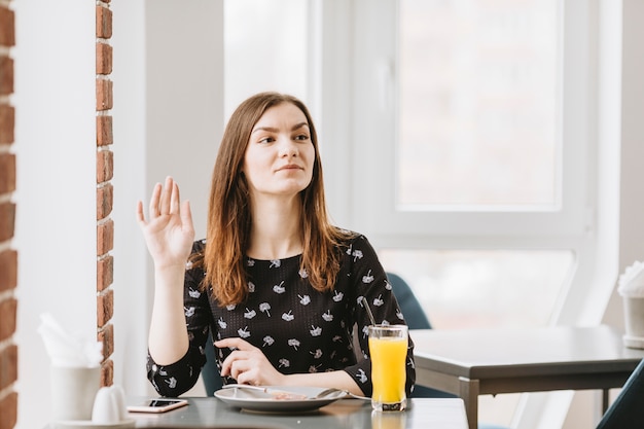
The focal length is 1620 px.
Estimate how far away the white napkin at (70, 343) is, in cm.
261.1
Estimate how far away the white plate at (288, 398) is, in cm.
282.2
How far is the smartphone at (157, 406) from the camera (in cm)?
286.4
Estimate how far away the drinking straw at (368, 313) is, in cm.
321.4
